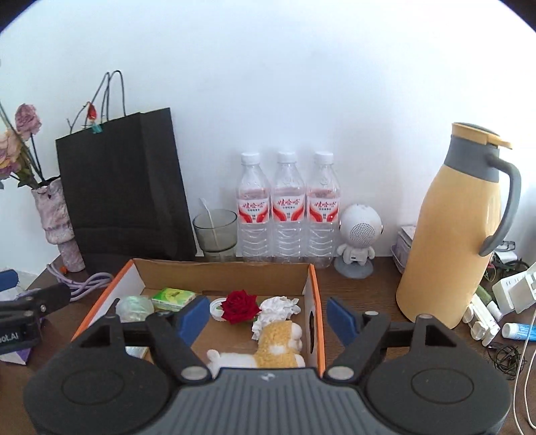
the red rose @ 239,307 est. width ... 2.1 inches
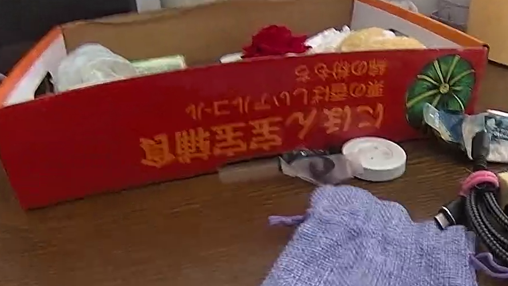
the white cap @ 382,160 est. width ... 1.4 inches
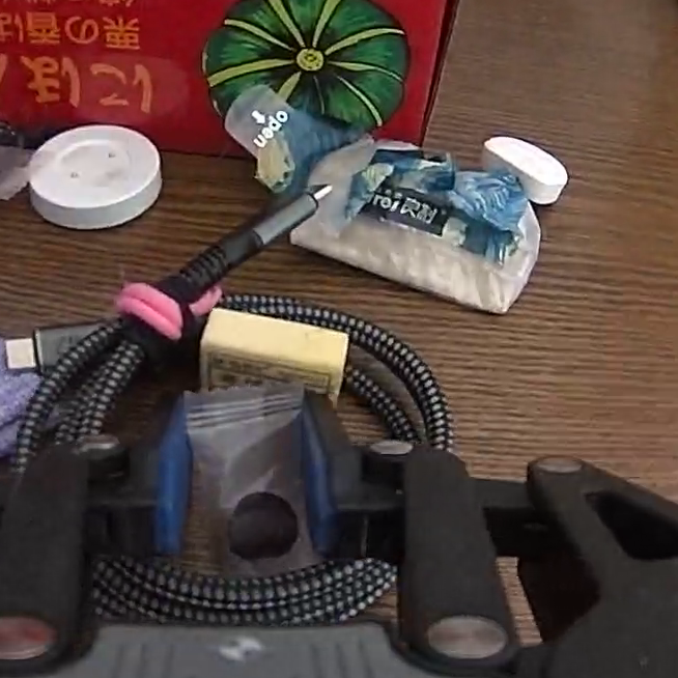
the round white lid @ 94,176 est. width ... 1.5 inches
